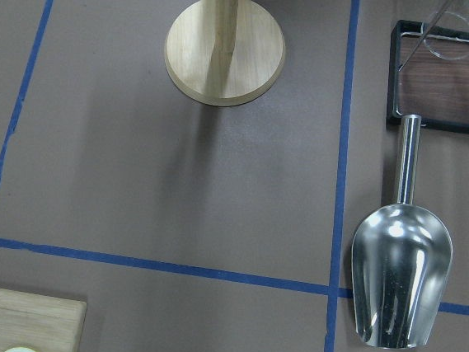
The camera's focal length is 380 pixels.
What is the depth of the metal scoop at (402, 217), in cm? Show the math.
Actual size: about 22.8 cm
Opposite edges: (402, 124), (402, 348)
Size in the image = 348 - 124 = 224 px
Distance = focal length * actual size / size in the image = 380 * 22.8 / 224 = 38.7 cm
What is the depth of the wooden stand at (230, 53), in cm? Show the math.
Actual size: about 14.7 cm
Opposite edges: (165, 53), (284, 53)
Size in the image = 284 - 165 = 119 px
Distance = focal length * actual size / size in the image = 380 * 14.7 / 119 = 46.9 cm
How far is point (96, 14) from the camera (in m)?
0.505
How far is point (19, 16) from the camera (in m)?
0.508
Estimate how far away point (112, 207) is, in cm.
44.0
